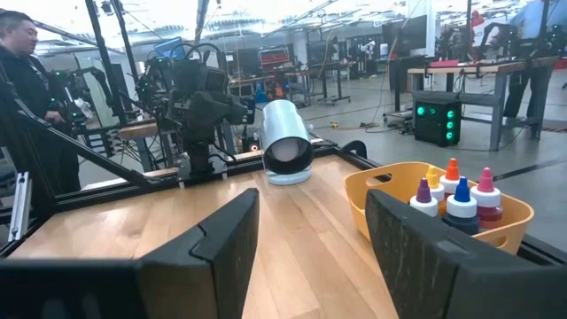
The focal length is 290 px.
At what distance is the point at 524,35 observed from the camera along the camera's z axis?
3.025m

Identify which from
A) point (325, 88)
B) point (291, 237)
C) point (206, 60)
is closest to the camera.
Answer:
point (291, 237)

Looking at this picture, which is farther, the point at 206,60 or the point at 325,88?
the point at 325,88

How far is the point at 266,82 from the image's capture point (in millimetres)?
4887

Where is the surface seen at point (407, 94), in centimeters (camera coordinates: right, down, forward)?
(198.7, -101.3, 456.5)

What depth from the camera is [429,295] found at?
68 millimetres

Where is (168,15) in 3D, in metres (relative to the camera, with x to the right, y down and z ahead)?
(-1.476, -1.841, 3.696)

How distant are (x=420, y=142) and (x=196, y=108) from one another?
140.42 inches

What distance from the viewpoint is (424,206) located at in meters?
0.302

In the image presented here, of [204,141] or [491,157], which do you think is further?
[491,157]

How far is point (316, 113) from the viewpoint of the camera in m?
5.094

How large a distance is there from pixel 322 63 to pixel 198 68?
480.5 centimetres

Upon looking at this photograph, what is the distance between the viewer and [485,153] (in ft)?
9.775

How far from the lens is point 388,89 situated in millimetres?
4895

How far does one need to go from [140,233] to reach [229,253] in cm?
53.0

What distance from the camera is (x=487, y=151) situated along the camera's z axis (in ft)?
9.921

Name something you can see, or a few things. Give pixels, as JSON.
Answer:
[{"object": "person", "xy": [22, 62]}]

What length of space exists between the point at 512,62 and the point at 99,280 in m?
3.702
